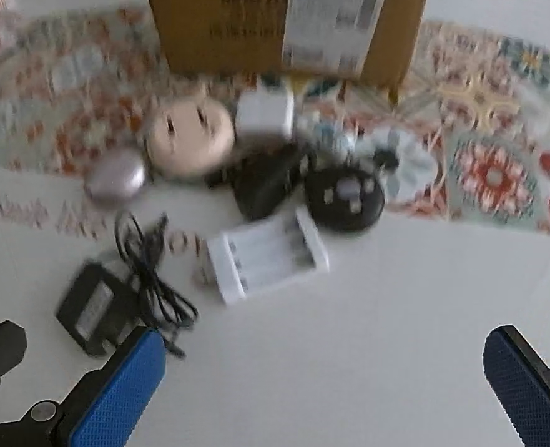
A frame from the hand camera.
**Am I right that the point at column 205, row 41 is closer to the camera than the point at column 241, row 376, or not?
[A] Yes [B] No**
B

**Am I right that the point at column 147, row 308 is closer to the camera than the point at column 20, row 23, or not?
[A] No [B] Yes**
B

**Am I right that the point at column 275, row 82 is closer to the camera than the point at column 204, row 113, or not?
[A] Yes [B] No**
B

**Estimate the camera's range to the point at column 542, row 104.
[A] 330 mm [B] 640 mm**
A

